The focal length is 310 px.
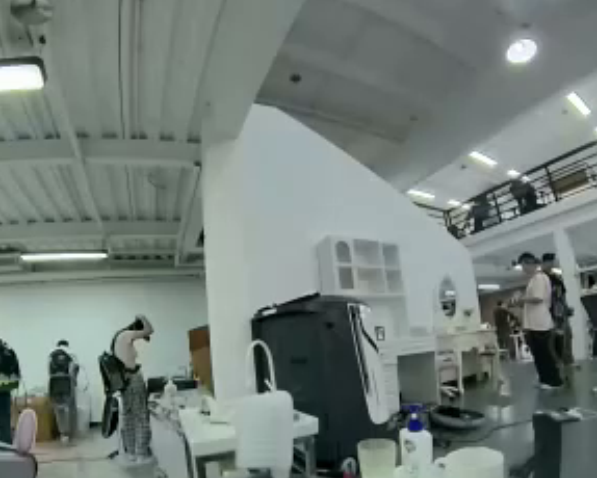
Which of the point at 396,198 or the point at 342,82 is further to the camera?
the point at 342,82

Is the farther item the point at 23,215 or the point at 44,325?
the point at 44,325

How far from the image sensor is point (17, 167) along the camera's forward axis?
2.350 metres

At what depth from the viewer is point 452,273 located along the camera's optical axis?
426.1 cm

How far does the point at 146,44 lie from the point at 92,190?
5.966ft

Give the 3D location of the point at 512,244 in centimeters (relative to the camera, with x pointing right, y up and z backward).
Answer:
(401.4, 7.5, -538.5)

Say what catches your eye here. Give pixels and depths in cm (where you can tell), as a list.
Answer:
- white cup [469,472]: 36.7 cm
- pale green cup [377,460]: 49.3 cm
- white toothbrush [267,429]

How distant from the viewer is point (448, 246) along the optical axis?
445.0cm

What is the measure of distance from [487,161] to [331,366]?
23.646 feet

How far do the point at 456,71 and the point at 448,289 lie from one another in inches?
174.96

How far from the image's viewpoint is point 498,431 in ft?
5.750

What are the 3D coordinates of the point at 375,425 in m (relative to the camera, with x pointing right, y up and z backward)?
(0.466, -1.057, -1.575)

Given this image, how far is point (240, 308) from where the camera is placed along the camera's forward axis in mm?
1948

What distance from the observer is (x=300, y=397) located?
1.529 m

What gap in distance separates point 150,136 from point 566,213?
240.79 inches

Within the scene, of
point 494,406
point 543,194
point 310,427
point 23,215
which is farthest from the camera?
point 543,194

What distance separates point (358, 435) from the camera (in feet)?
4.836

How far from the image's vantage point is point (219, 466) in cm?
86.5
